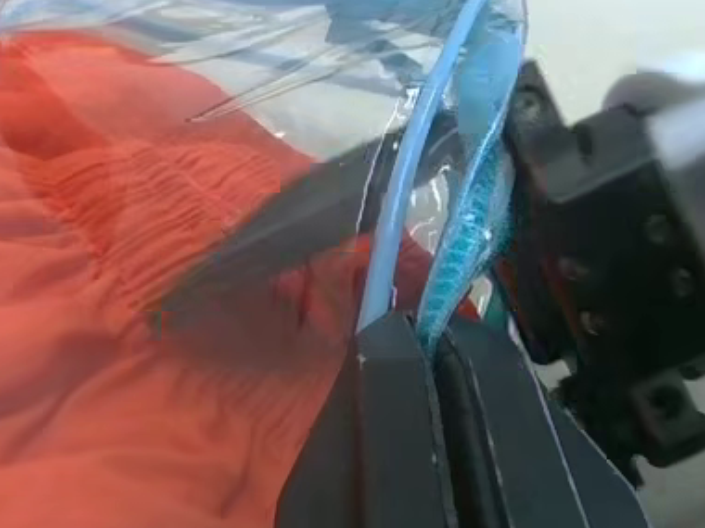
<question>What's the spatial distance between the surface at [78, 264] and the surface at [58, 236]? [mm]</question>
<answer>Roughly 10 mm.</answer>
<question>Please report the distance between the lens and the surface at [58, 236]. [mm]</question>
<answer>Looks like 167 mm.</answer>
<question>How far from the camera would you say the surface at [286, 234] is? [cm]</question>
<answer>I'd estimate 12.4 cm.</answer>
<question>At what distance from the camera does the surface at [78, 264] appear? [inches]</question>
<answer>Depth: 6.4 in.</answer>
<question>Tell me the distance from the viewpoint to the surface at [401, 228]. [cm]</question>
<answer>Around 10.0 cm.</answer>
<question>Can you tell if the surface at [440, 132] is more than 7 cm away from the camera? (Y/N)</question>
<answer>Y</answer>
